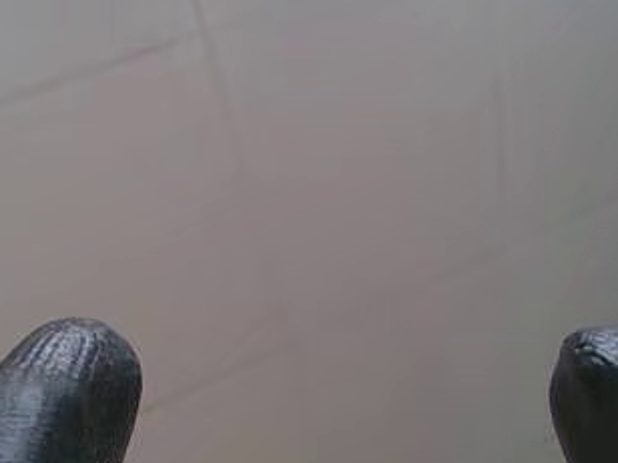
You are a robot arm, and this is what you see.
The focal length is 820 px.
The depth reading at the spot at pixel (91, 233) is 19.9 inches.
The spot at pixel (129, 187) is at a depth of 19.8 inches.
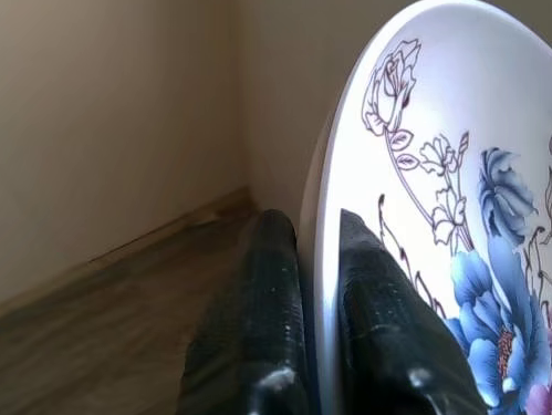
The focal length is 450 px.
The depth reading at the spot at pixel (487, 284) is 5.9 inches.
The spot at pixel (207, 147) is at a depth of 32.0 inches.
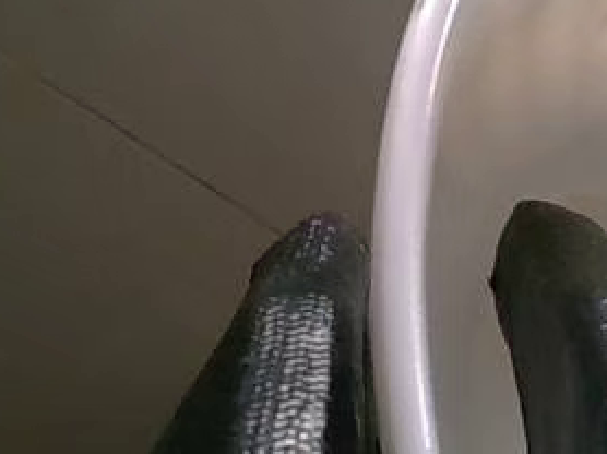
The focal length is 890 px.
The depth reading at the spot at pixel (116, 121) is 12.8 inches.
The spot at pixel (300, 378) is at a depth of 2.7 inches.
